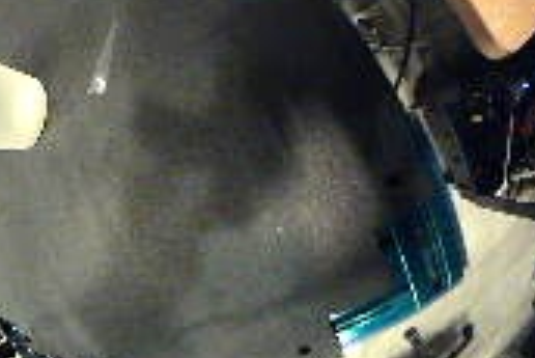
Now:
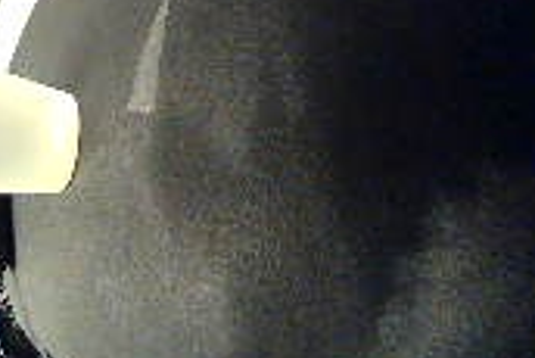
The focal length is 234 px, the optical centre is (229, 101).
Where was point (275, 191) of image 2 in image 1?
[162, 126]
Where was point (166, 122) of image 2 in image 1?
[112, 98]
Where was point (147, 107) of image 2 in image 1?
[101, 89]
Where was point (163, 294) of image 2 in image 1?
[109, 190]
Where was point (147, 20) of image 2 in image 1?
[99, 36]
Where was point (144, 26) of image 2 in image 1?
[97, 40]
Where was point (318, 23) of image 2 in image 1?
[185, 57]
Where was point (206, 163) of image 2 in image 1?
[133, 117]
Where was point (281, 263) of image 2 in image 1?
[165, 157]
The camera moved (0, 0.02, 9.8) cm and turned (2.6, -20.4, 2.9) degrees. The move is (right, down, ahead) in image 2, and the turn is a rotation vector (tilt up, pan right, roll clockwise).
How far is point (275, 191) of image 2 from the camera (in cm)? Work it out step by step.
Match in image 1: (162, 126)
Lens distortion: small
Corrected for the turn = (162, 126) rotated by (-2.6, 20.4, -2.9) degrees = (249, 137)
Shift in y = 137 - 191 = -54 px
Pixels from centre = 137 - 101 = 36 px
Depth = (focal length · move down - pixels from centre · move ahead) / shift = (234 · 0.02 - 36 · 9.8) / (-54) = (4.68 - 352.8) / (-54) = -348.12 / (-54) = 6.4 cm
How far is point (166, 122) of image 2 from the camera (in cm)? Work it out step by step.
Match in image 1: (112, 98)
Lens distortion: too large to triangulate
Depth ≈ 9.2 cm
